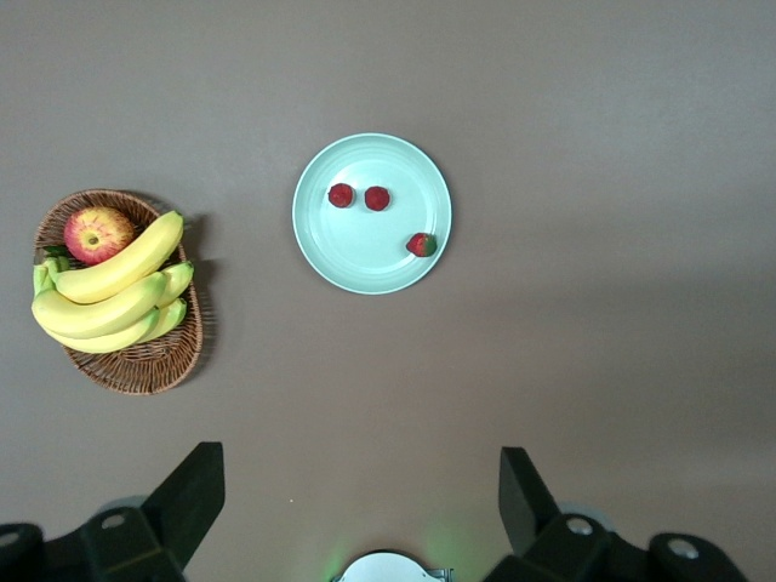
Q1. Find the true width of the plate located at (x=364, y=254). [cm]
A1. I'd put it at 20.1 centimeters.

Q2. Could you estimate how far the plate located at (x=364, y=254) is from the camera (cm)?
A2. Approximately 61.8 centimeters.

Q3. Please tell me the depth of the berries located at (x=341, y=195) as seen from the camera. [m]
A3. 0.584 meters, roughly.

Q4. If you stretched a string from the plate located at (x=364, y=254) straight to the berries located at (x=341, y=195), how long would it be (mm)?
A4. Somewhere around 82 millimeters.

